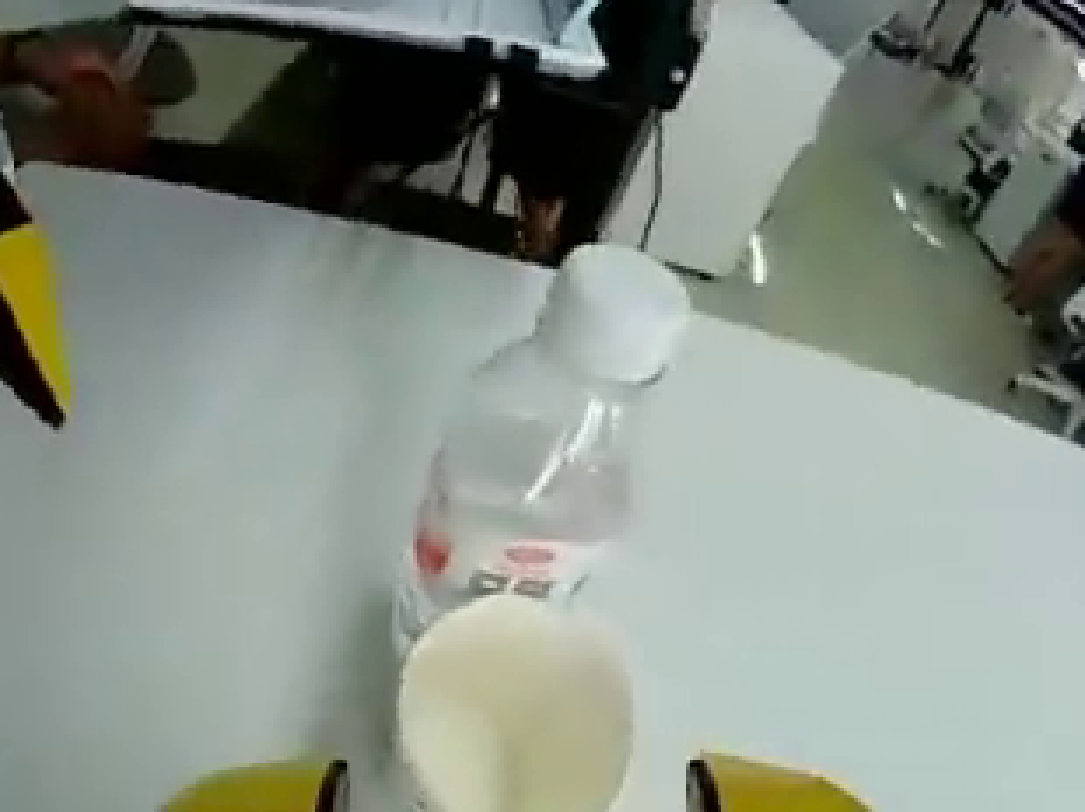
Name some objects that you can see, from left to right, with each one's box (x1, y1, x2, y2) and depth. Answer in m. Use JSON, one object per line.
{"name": "clear plastic bottle", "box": [396, 245, 690, 651], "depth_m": 0.184}
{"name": "white cabinet", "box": [976, 144, 1074, 266], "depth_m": 2.946}

